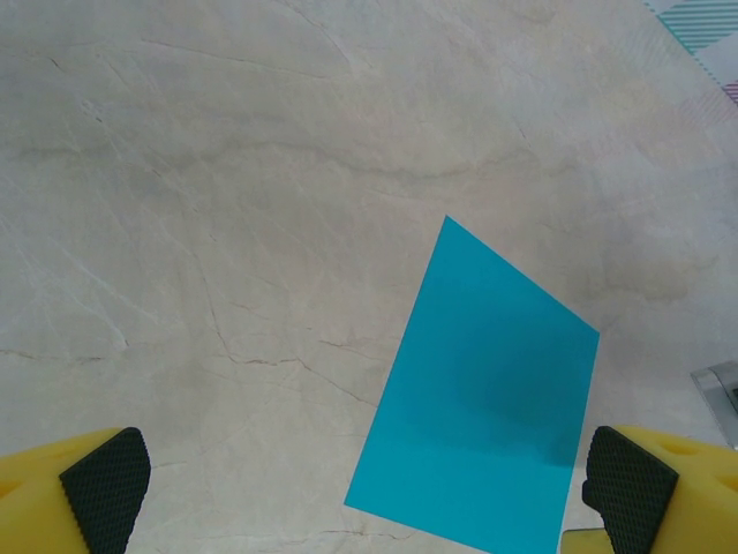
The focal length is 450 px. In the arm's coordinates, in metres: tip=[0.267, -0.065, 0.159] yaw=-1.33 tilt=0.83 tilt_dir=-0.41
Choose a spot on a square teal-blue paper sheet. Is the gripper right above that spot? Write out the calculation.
Square teal-blue paper sheet: pixel (467, 458)
Going straight down, the gripper lands at: (196, 400)
Error right in the image ≈ 0.172 m
Error up in the image ≈ -0.046 m
Image right, in the arm's axes = (cos(yaw), sin(yaw)) = (cos(-1.33), sin(-1.33)) = (0.238, -0.971)
Image up, in the arm's axes = (-sin(yaw), cos(yaw)) = (0.971, 0.238)
Move = error right × image right + error up × image up = 0.172 × (0.238, -0.971) + (-0.046) × (0.971, 0.238) = (-0.004, -0.178) m
Goal = tip + move = (0.267, -0.065) + (-0.004, -0.178) = (0.263, -0.243) m
Length of the move = √((-0.004)² + (-0.178)²) = 0.178 m
Lined up (within 0.02 m)? 0.178 ≥ 0.02, so no
